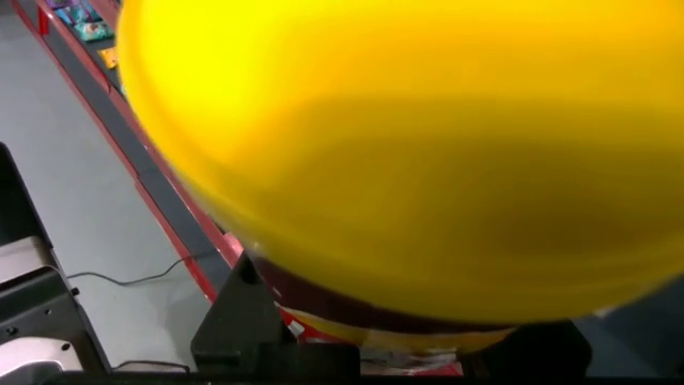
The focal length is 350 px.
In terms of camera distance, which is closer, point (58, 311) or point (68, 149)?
point (58, 311)

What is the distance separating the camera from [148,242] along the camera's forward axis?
1.275 metres

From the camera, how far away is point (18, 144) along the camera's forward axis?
1435 millimetres

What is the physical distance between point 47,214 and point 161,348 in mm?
690

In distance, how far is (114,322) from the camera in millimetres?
1129

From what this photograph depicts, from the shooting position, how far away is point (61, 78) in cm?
166.7

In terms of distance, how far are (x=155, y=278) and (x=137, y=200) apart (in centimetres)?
34.3

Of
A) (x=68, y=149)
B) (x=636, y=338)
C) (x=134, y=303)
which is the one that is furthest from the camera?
(x=68, y=149)

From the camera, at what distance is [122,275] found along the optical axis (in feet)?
3.961

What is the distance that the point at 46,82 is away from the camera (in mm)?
1639

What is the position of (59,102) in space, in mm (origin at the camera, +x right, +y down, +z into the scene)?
(-1284, -424, 1595)

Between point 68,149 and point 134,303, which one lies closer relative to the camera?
point 134,303

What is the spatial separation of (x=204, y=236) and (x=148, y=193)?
31.6cm

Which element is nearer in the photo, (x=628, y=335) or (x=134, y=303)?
(x=628, y=335)

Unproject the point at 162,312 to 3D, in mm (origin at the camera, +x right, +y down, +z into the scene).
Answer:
(-587, 387, 1157)

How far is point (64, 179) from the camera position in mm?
1379

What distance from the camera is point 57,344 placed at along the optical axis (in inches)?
15.11

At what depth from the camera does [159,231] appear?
1.302 meters

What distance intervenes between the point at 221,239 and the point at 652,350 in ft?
2.407

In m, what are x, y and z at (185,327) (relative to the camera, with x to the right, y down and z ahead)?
(-0.505, 0.429, 1.139)

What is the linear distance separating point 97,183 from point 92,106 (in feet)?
1.450

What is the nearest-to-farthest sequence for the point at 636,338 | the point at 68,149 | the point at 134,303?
the point at 636,338 → the point at 134,303 → the point at 68,149

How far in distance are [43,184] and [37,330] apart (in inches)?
50.29
